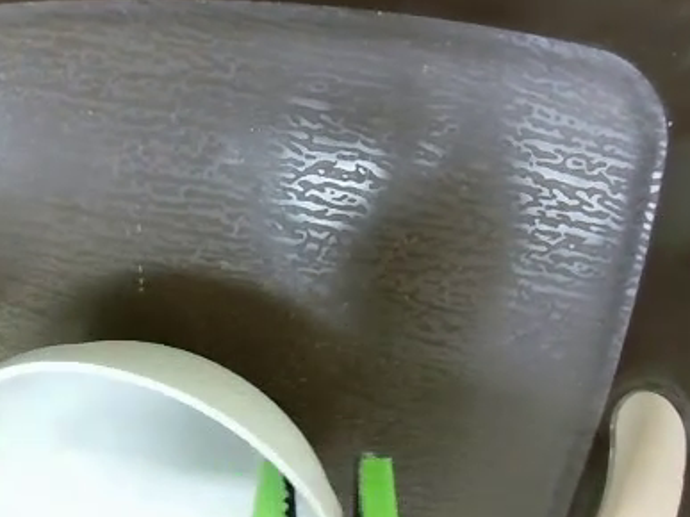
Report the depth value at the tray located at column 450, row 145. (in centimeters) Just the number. 15.6
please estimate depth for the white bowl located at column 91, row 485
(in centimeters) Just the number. 16.5
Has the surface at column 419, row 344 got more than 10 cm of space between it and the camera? yes
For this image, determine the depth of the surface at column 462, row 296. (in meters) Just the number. 0.166
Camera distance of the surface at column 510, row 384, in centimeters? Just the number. 17.1
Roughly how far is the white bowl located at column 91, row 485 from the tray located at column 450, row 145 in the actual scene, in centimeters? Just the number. 13.4
